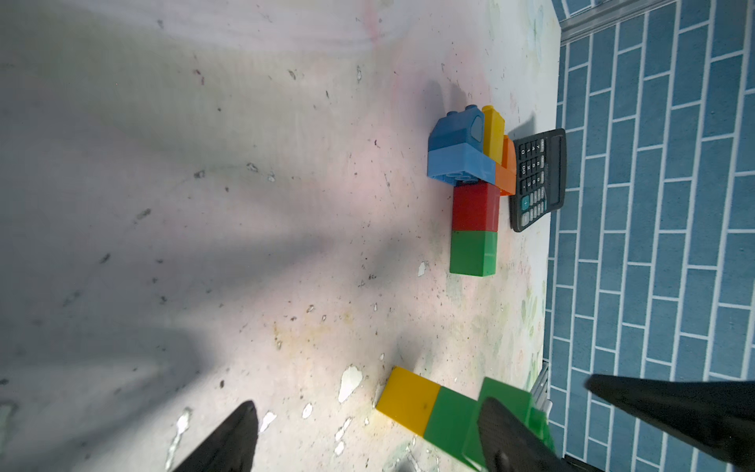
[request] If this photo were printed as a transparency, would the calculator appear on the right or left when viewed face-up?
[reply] Right.
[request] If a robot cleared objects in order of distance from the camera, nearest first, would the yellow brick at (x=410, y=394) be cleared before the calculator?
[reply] Yes.
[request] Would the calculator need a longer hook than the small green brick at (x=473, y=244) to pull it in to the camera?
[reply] Yes.
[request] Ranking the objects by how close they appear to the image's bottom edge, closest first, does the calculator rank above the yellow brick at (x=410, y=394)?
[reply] No.
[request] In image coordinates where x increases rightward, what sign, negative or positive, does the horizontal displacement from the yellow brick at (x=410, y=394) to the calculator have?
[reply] Positive.
